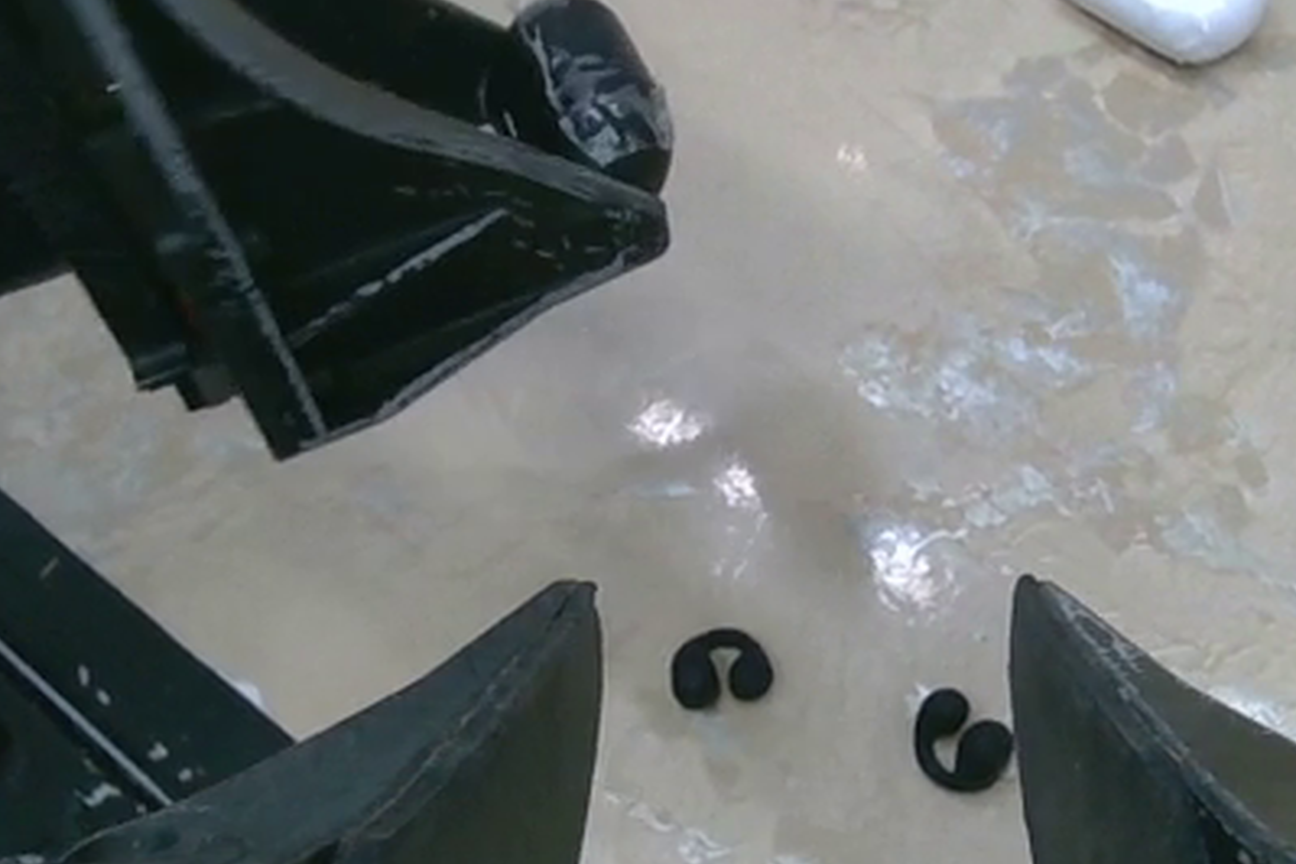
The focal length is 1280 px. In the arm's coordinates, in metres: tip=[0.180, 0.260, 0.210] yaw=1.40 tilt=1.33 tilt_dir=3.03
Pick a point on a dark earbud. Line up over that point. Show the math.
Dark earbud: pixel (985, 751)
Going straight down, the gripper lands at: (987, 849)
Gap right in the picture ~ 0.002 m
Gap up in the picture ~ 0.022 m
Picture right, in the arm's axes = (cos(yaw), sin(yaw)) = (cos(1.40), sin(1.40)) = (0.170, 0.985)
Picture up, in the arm's axes = (-sin(yaw), cos(yaw)) = (-0.985, 0.170)
Move = gap right * picture right + gap up * picture up = 0.002 * (0.170, 0.985) + 0.022 * (-0.985, 0.170) = (-0.021, 0.006) m
New position = tip + move = (0.180, 0.260) + (-0.021, 0.006) = (0.159, 0.266) m
Length of the move = sqrt((-0.021)**2 + 0.006**2) = 0.022 m
Lined up before moving (within 0.02 m)? 0.022 >= 0.02, so no
